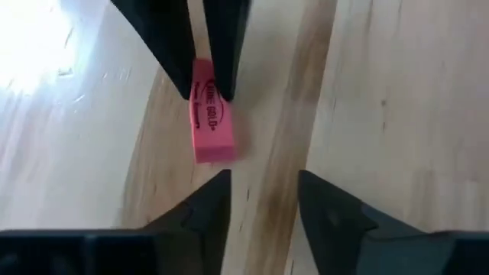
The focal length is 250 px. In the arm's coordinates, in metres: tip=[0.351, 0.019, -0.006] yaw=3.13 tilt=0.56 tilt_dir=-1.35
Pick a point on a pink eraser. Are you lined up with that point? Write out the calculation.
Pink eraser: pixel (212, 140)
Where the gripper would land: (269, 183)
Offset right in the image ≈ -0.023 m
Offset up in the image ≈ 0.018 m
Image right, in the arm's axes = (cos(yaw), sin(yaw)) = (cos(3.13), sin(3.13)) = (-1.000, 0.012)
Image up, in the arm's axes = (-sin(yaw), cos(yaw)) = (-0.012, -1.000)
Move = offset right × image right + offset up × image up = -0.023 × (-1.000, 0.012) + 0.018 × (-0.012, -1.000) = (0.023, -0.018) m
New position = tip + move = (0.351, 0.019) + (0.023, -0.018) = (0.374, 0.001) m
Length of the move = √(0.023² + (-0.018)²) = 0.029 m
Lined up (within 0.02 m)? 0.029 ≥ 0.02, so no
